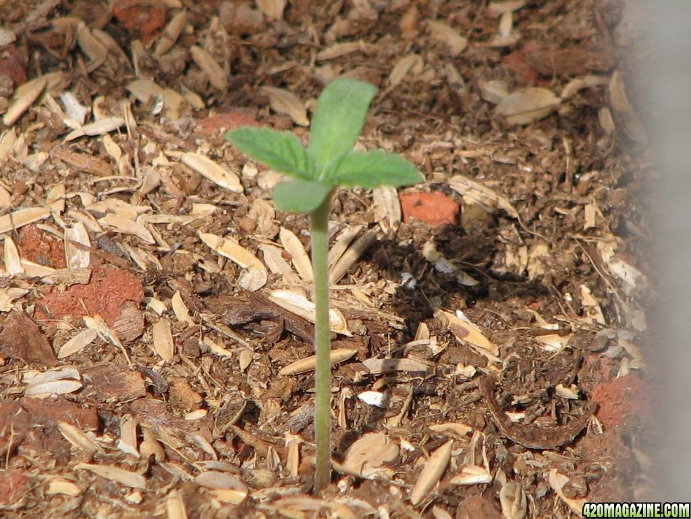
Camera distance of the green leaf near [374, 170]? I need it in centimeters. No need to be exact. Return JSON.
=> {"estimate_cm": 13}
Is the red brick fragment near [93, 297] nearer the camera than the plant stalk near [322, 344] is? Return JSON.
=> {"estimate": false}
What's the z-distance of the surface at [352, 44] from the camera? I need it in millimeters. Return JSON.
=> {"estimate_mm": 232}
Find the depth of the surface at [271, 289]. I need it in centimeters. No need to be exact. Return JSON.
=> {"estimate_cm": 18}
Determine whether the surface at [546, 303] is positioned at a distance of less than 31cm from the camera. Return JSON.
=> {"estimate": true}
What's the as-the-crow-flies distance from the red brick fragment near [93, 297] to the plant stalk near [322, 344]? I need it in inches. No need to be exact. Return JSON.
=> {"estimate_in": 2}
